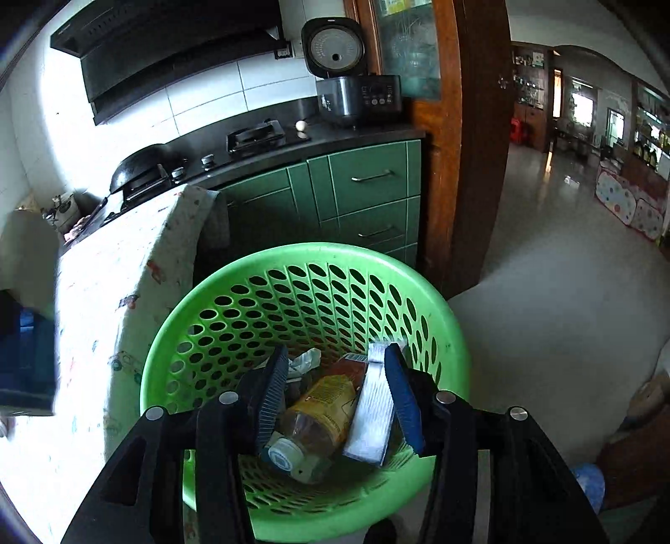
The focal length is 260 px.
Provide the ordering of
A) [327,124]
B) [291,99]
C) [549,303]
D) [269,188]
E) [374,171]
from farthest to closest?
[549,303]
[291,99]
[327,124]
[374,171]
[269,188]

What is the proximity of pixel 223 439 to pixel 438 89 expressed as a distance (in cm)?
96.6

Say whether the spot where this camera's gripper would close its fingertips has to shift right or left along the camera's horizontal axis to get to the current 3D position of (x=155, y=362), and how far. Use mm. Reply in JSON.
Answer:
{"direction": "left", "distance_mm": 164}

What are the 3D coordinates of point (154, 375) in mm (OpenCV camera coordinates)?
(-160, 81, 180)

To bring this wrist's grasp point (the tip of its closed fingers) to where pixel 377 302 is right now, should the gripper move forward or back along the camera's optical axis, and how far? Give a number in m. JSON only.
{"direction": "forward", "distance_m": 0.138}

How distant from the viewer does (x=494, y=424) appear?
62 millimetres

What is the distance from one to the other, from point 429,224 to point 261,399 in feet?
3.22

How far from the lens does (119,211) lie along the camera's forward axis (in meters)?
0.59

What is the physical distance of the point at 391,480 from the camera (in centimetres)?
11.4

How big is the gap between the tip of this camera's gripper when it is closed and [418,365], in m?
0.13

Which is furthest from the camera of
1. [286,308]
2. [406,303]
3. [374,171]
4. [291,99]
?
[291,99]

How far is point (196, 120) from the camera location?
32.55 inches

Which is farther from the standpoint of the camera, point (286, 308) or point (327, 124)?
point (327, 124)

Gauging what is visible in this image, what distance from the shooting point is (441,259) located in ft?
3.17

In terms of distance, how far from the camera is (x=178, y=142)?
844 mm

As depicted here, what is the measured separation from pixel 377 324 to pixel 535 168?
369.1cm

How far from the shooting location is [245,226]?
70.4 cm

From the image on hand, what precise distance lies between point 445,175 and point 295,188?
48.9cm

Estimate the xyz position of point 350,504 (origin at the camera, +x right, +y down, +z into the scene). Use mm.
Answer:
(10, 127, 109)

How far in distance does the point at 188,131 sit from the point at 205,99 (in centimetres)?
16.0

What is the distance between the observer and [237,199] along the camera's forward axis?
64.5 cm

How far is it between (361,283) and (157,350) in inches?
8.51

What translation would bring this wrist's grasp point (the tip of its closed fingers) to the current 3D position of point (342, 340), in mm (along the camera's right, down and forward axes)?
(11, 39, 214)

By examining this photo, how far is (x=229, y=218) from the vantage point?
26.35 inches

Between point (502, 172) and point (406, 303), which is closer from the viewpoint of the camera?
point (406, 303)

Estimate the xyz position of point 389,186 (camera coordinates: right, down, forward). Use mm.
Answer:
(181, -320, 785)

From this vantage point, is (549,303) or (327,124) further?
(549,303)
